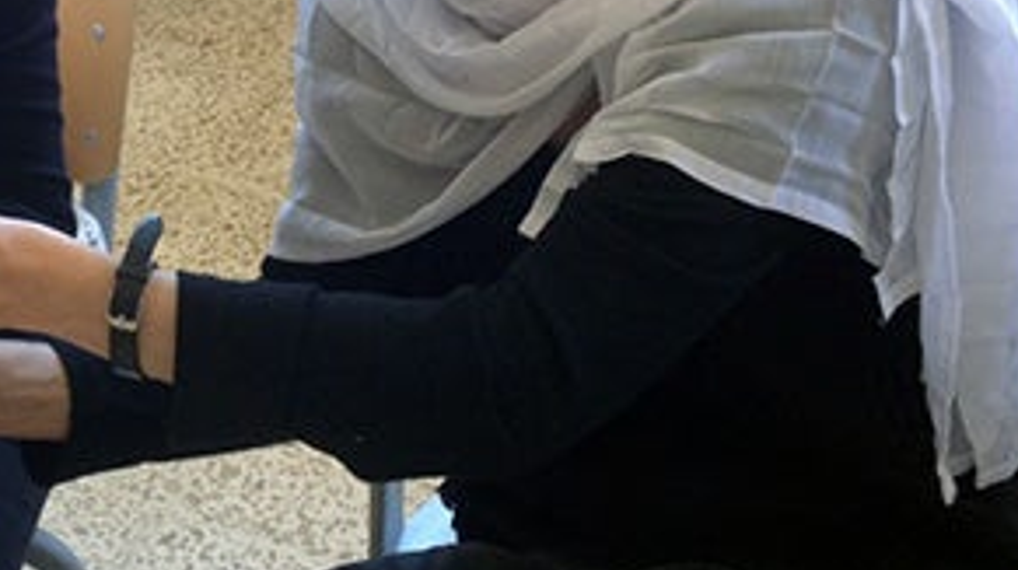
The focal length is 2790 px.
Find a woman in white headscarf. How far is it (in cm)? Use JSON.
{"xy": [550, 120], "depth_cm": 105.8}
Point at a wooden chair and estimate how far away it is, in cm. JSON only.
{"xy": [92, 173], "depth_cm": 124.6}
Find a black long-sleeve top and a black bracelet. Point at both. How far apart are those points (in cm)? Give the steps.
Black long-sleeve top: at (561, 375), depth ~ 97.1 cm
Black bracelet: at (131, 298), depth ~ 99.2 cm
Difference across the image ~ 15.2 cm
Depth difference = 99.2 - 97.1 = 2.1 cm
Total distance = sqrt(difference across the image**2 + depth difference**2) = sqrt(15.2**2 + 2.1**2) = 15.3 cm
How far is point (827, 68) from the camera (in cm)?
95.9
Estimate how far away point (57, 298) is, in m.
1.004
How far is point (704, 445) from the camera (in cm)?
103.0
